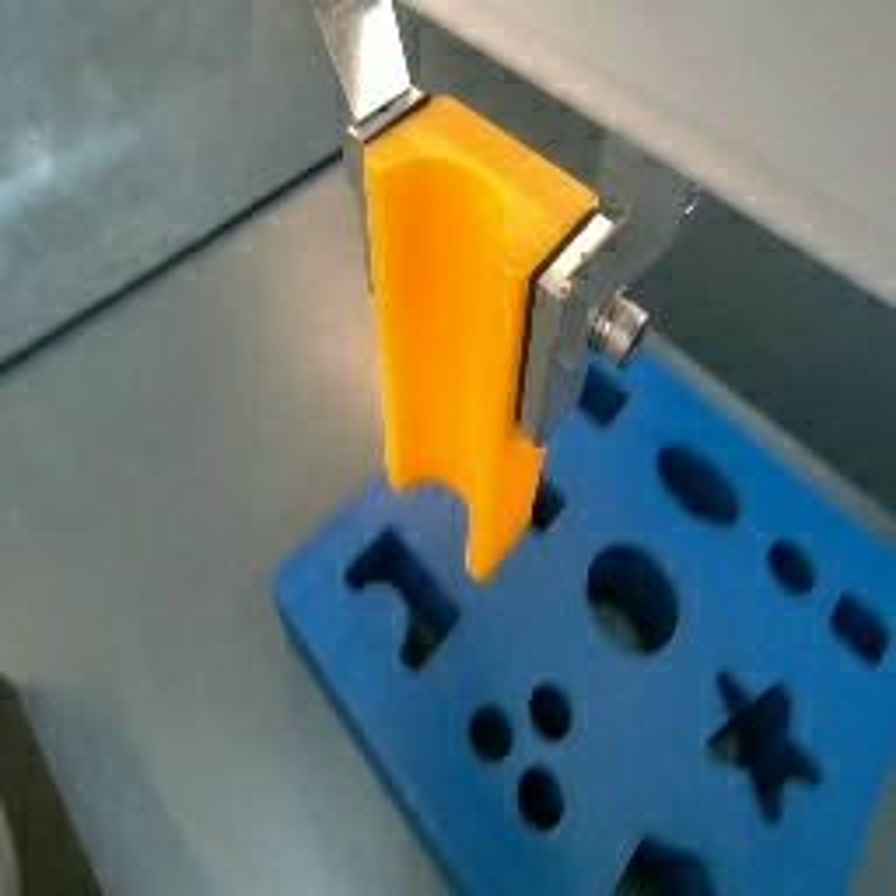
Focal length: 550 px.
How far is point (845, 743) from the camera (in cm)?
22.5
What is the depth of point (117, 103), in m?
0.406
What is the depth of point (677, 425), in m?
0.303
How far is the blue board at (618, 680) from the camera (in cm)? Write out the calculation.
Real size ≈ 24.5 cm
Opposite edges: (411, 816), (857, 526)
Size in pixels = √((857 − 411)² + (816 − 526)²) = 532 px
Distance = focal length × real size ÷ size in pixels = 550 × 24.5 ÷ 532 = 25.3 cm
